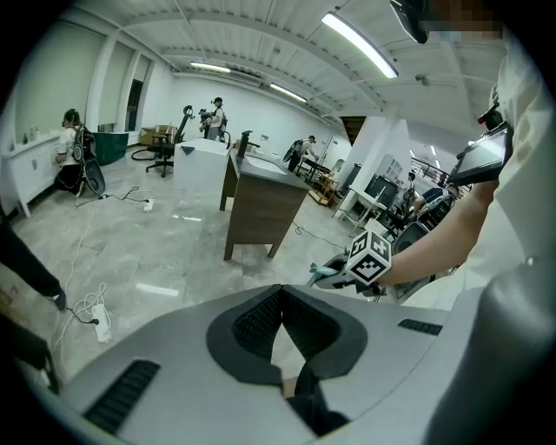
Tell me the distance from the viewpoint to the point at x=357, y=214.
Somewhere near 9.1 feet.
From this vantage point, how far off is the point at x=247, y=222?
Estimated at 2.8 feet.
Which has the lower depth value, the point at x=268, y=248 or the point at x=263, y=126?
Looks like the point at x=268, y=248.
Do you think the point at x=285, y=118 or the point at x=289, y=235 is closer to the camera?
The point at x=289, y=235, I think.
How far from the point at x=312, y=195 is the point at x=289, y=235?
Close to 6.8 feet.
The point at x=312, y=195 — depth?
It's 11.0 feet away.
